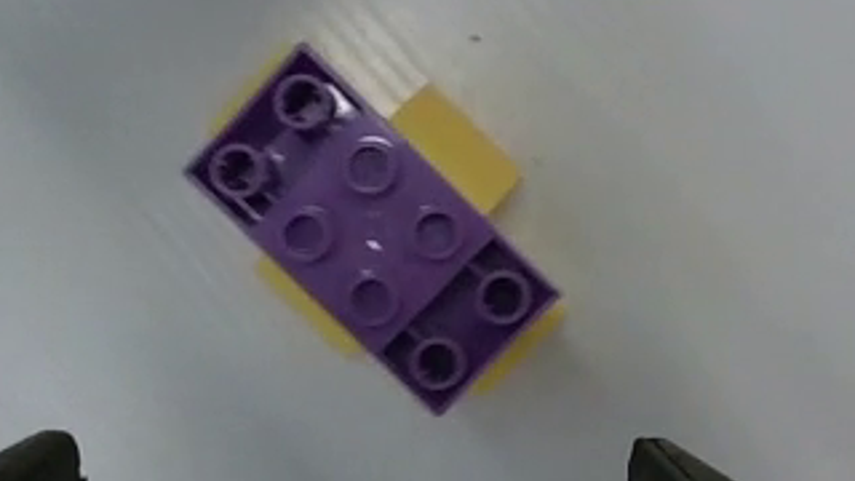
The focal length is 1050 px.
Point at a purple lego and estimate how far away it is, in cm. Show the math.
Position in the image: (316, 177)
Edges: (244, 107), (497, 353)
Size in the image = √((497 - 244)² + (353 - 107)²) = 353 px
True size ≈ 6.2 cm
Depth = focal length × true size / size in the image = 1050 × 6.2 / 353 = 18.4 cm
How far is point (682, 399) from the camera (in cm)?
27.0
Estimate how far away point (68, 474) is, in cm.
15.0
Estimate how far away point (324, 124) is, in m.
0.180
